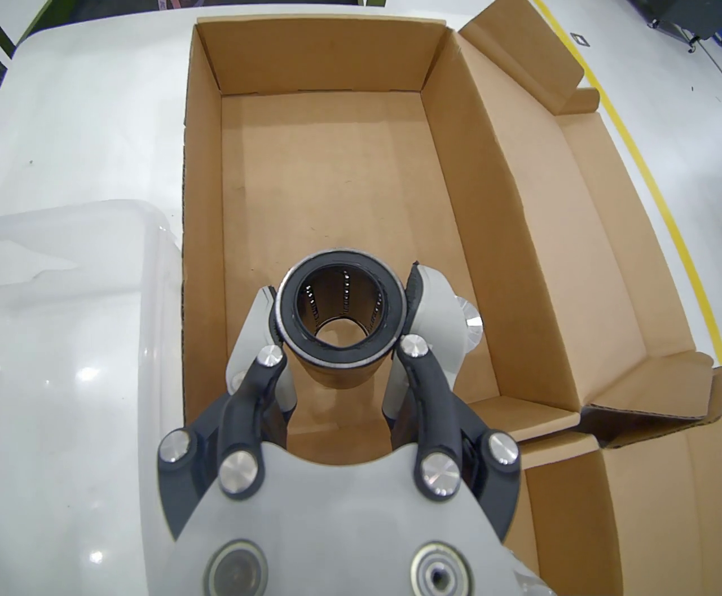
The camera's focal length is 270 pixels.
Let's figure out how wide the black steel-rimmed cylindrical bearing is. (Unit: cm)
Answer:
4.9
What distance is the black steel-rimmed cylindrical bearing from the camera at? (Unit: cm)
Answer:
10.1
